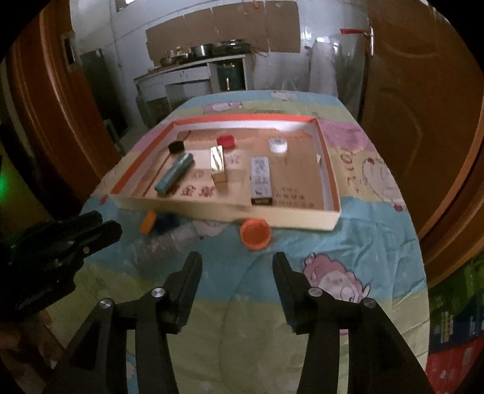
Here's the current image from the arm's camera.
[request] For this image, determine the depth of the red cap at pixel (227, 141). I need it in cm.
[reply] 29.3cm
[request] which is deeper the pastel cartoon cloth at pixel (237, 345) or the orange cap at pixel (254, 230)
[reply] the orange cap
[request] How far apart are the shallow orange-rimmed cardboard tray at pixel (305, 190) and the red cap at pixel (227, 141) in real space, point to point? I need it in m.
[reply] 0.151m
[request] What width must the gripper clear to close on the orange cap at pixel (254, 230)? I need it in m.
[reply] 0.030m
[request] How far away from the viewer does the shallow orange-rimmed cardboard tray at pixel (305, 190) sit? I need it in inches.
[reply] 8.8in
